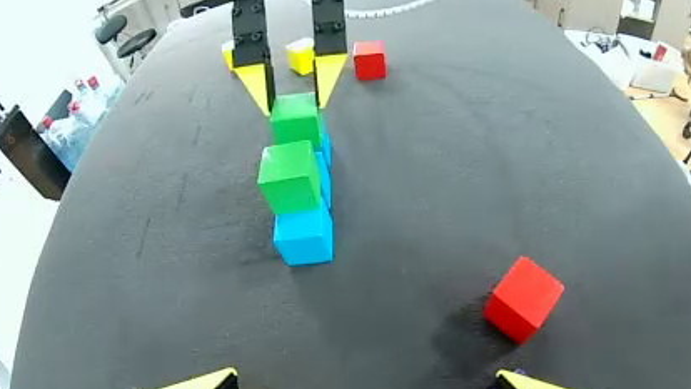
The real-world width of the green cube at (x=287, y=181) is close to 0.033m.
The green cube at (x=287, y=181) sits 0.186m from the camera.
